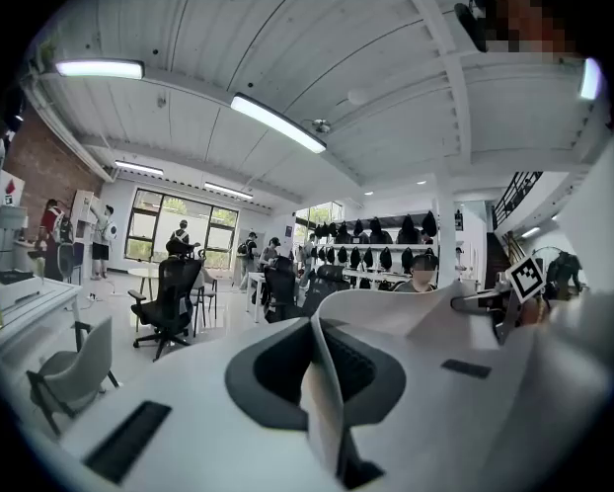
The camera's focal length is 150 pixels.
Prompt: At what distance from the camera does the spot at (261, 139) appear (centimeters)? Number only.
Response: 193.8

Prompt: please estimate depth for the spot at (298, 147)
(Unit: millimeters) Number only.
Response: 2085

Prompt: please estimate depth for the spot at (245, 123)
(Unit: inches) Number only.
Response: 62.8

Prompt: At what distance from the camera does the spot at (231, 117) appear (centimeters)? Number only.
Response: 147.0

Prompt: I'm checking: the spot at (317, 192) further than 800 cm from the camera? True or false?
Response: false

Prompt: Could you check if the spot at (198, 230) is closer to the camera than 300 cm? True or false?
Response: false

